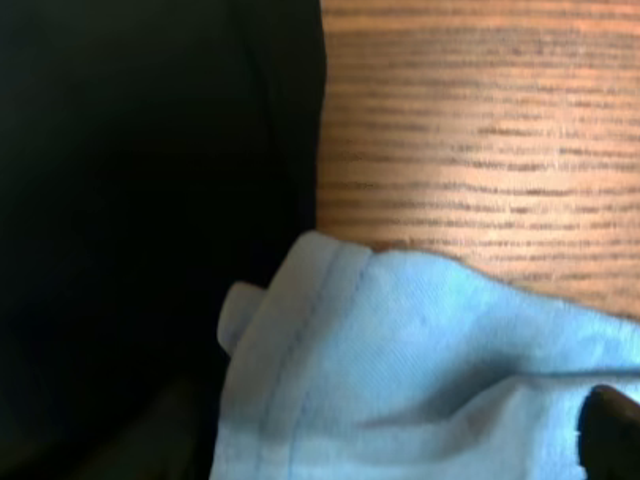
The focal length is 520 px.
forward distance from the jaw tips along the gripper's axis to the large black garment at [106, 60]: 4.6cm
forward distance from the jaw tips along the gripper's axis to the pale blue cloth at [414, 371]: 1.6cm
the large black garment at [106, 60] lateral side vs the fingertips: left
